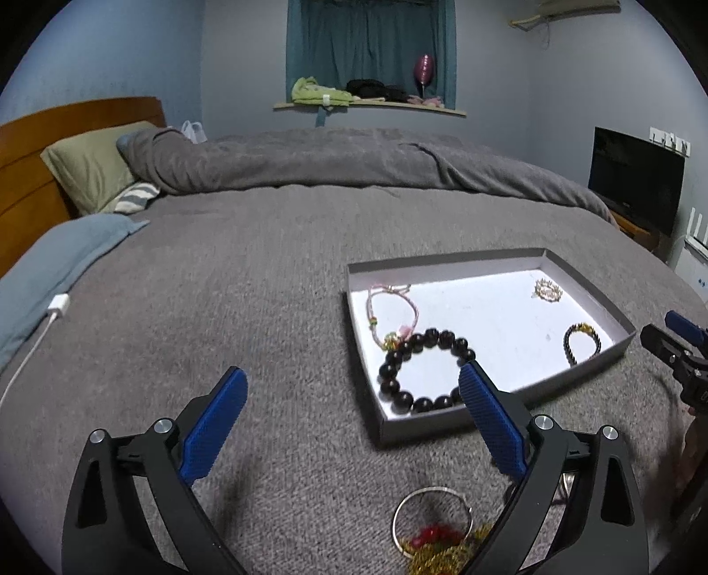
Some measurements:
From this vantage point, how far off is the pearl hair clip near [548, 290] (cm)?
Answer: 28.8
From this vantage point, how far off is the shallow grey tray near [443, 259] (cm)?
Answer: 30.8
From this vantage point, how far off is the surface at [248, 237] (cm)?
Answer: 44.1
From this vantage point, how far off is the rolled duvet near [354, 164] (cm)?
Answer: 70.9
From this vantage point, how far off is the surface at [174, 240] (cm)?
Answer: 44.7
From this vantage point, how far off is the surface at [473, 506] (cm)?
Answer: 11.1
